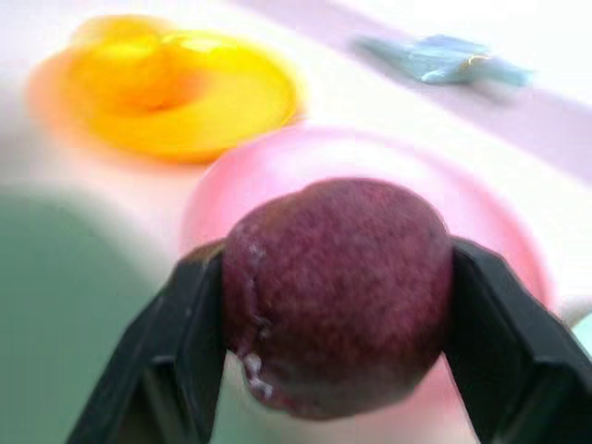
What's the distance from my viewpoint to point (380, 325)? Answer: Roughly 6.6 cm from the viewpoint.
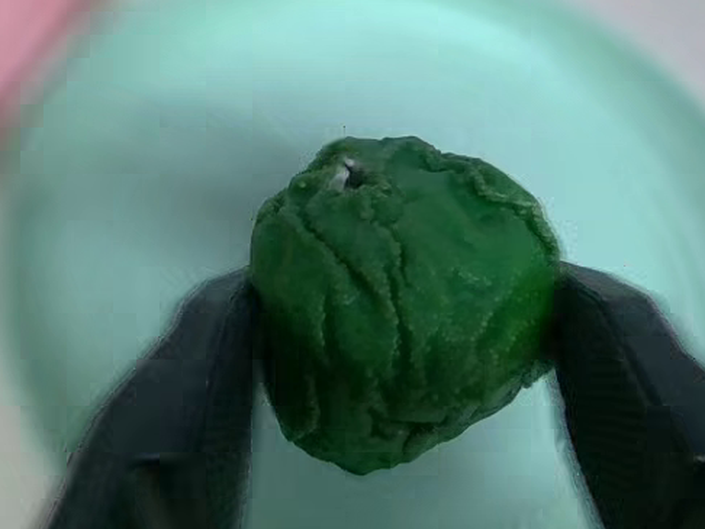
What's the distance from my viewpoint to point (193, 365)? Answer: Roughly 6.8 cm from the viewpoint.
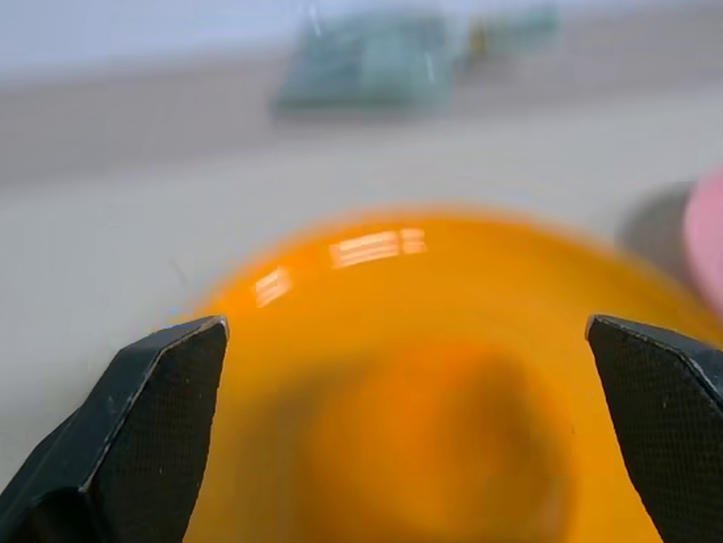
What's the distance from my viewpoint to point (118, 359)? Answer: Roughly 7.4 cm from the viewpoint.
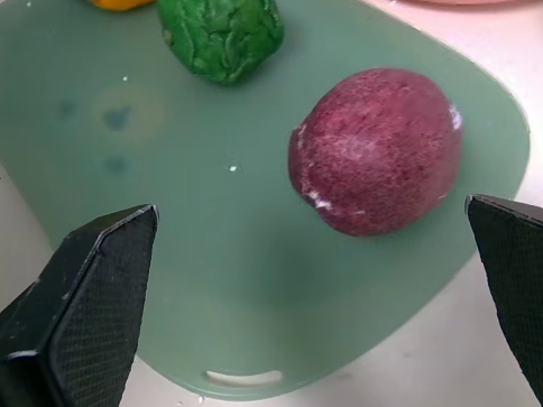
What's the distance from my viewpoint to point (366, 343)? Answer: Roughly 15.7 cm from the viewpoint.
